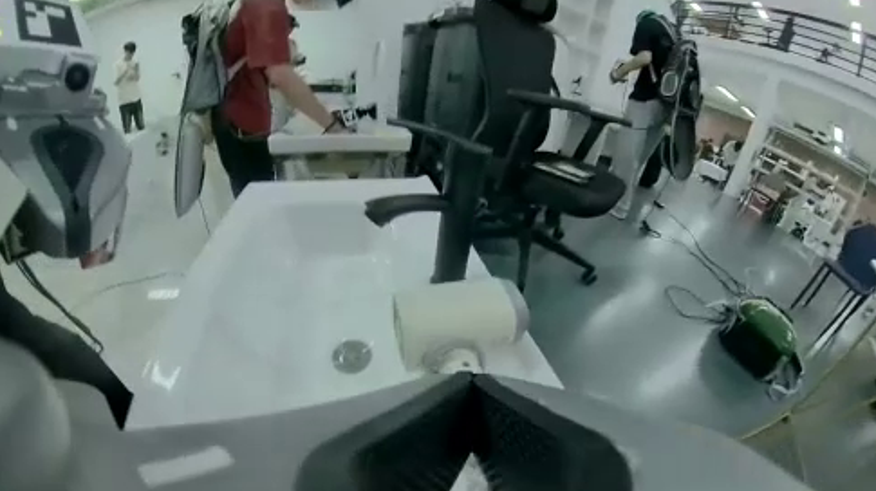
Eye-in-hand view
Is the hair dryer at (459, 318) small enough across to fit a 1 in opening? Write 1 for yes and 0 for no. 0
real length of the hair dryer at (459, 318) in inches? 4.7 in
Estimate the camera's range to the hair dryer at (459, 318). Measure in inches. 8.8 in
